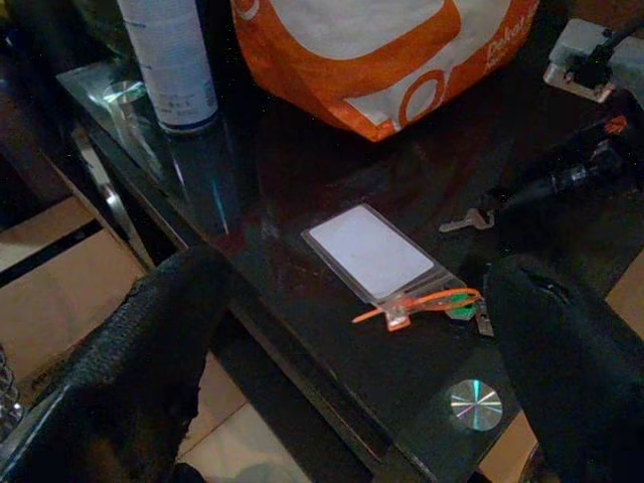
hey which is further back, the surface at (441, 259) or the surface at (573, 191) the surface at (441, 259)
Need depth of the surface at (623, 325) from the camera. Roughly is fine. approximately 7 cm
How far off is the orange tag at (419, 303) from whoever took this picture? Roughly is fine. approximately 26 cm
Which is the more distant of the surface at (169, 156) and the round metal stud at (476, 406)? the surface at (169, 156)
